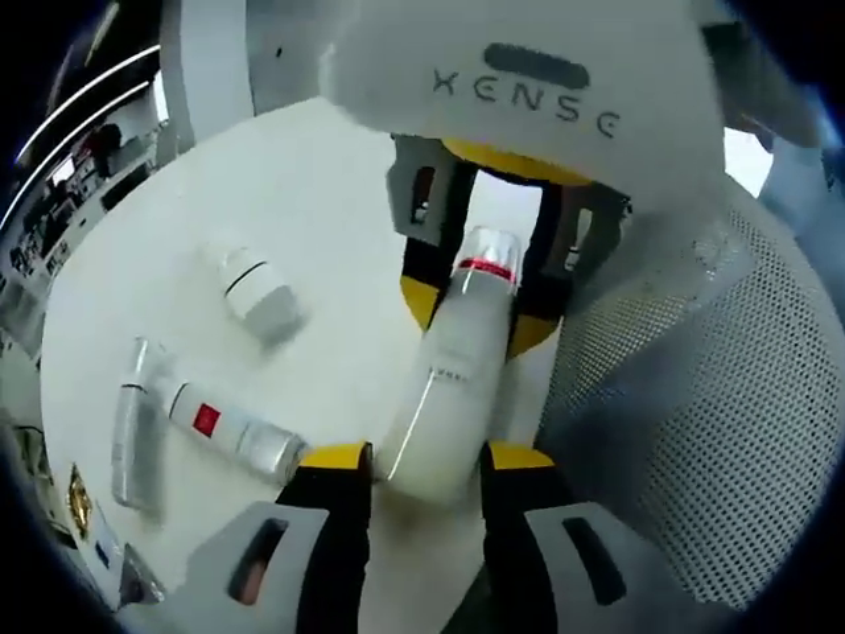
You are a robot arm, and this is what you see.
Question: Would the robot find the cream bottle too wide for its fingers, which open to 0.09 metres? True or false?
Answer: false

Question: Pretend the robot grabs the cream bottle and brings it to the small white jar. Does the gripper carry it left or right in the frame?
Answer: left

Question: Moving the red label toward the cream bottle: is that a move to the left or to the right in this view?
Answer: right

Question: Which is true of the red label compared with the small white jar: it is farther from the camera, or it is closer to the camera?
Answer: closer

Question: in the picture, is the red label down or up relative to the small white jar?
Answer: down

